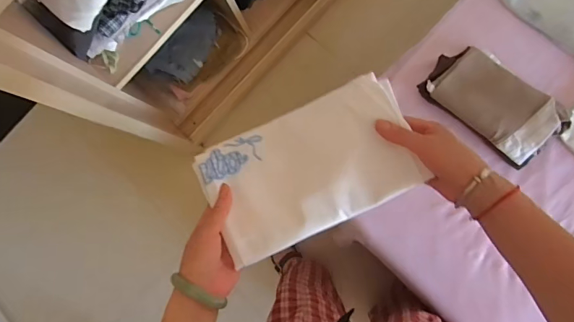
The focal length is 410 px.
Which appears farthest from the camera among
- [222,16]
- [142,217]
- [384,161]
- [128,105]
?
[142,217]

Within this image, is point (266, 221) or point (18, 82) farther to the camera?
point (18, 82)

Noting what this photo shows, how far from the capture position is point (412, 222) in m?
0.864

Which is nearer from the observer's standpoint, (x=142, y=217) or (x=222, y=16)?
(x=222, y=16)

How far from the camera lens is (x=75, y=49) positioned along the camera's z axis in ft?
3.014

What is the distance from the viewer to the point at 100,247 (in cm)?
149.5

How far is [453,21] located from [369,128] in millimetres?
585

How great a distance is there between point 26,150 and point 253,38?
89.2 centimetres

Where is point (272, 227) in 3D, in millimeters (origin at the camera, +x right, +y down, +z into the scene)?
(-17, 76, 469)

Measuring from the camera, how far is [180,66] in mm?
1194

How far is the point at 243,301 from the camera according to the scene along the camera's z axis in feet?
4.165

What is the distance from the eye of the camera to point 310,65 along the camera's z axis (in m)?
1.405

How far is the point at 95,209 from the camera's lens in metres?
1.498

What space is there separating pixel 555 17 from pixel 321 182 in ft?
2.290

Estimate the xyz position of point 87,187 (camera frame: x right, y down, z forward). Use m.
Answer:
(-0.722, 0.096, 1.493)

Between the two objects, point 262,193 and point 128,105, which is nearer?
point 262,193

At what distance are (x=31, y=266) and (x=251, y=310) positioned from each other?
822 millimetres

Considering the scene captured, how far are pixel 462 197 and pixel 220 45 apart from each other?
996 mm

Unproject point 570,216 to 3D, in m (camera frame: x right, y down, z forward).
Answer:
(0.558, 0.110, 0.812)

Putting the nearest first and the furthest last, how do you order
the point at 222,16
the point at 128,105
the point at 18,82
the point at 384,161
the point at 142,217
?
the point at 384,161, the point at 18,82, the point at 128,105, the point at 222,16, the point at 142,217

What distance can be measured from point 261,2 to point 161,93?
42.4cm

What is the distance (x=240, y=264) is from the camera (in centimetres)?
46.6

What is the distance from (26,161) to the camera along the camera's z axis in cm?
145.9
